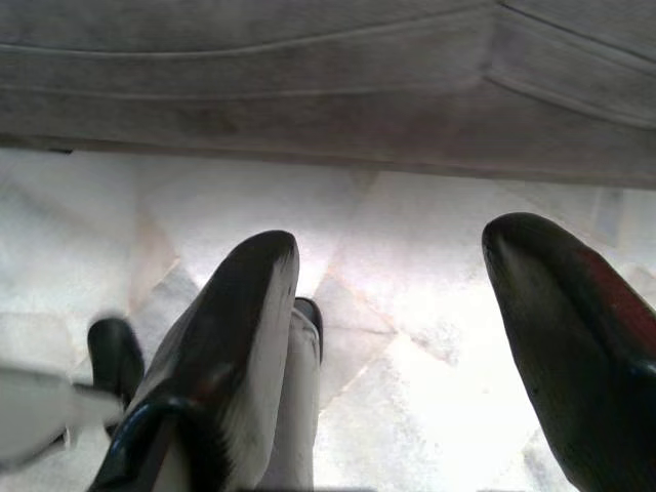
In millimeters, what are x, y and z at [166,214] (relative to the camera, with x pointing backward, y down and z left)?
(-645, -31, 253)

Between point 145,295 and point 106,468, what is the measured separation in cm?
63.6

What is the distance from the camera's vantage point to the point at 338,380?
615 mm

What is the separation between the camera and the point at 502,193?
0.647 meters

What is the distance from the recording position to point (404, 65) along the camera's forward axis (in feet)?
0.969

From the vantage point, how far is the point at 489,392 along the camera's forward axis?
0.609 meters

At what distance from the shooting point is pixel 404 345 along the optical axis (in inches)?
24.45

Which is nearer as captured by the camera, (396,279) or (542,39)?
(542,39)

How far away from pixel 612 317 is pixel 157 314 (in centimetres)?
66.4

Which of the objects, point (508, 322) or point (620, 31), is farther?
point (620, 31)

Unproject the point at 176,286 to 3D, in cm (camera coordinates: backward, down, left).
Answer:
(-64.1, 8.1, 23.6)

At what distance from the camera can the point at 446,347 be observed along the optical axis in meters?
0.620

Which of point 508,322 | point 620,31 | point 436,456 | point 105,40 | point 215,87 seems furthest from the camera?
point 436,456

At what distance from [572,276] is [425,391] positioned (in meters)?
0.598

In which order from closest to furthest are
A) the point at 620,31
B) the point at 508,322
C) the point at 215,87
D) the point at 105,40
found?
1. the point at 508,322
2. the point at 620,31
3. the point at 105,40
4. the point at 215,87

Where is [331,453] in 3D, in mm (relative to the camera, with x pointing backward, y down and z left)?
(-605, 325, -5)

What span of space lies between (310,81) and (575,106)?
20.6 cm

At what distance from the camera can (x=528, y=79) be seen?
11.69 inches

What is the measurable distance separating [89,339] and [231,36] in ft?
1.353

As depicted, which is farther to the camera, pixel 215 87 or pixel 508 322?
pixel 215 87

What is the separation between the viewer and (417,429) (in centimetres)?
60.6

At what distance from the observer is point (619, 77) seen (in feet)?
0.933

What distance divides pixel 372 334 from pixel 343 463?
7.65 inches
